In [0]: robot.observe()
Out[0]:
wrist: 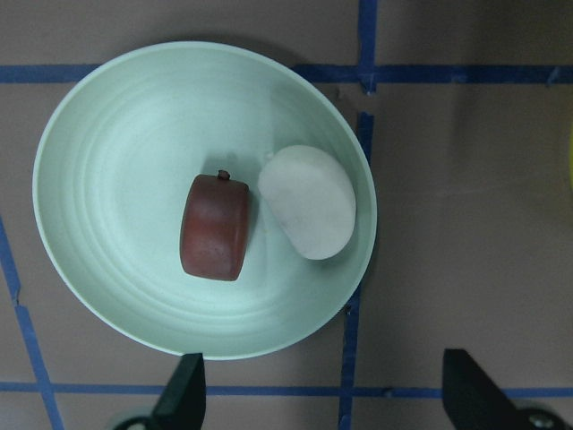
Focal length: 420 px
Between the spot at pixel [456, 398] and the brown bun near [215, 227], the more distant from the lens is the brown bun near [215, 227].
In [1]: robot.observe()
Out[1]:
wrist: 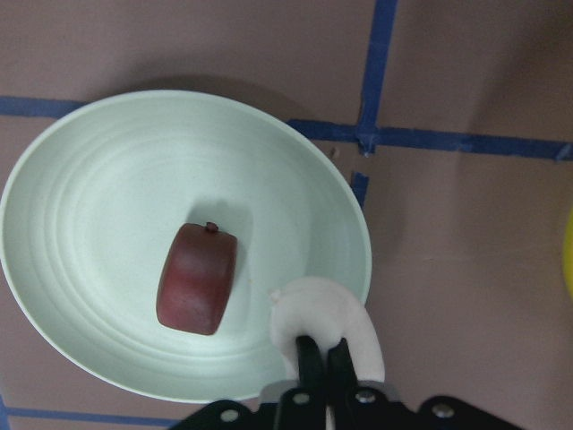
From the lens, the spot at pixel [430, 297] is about 26.7 cm away.
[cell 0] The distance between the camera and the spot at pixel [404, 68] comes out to 23.2 cm.
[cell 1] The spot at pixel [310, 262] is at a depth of 24.3 cm.
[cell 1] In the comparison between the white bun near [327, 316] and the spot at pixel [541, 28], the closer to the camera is the white bun near [327, 316].
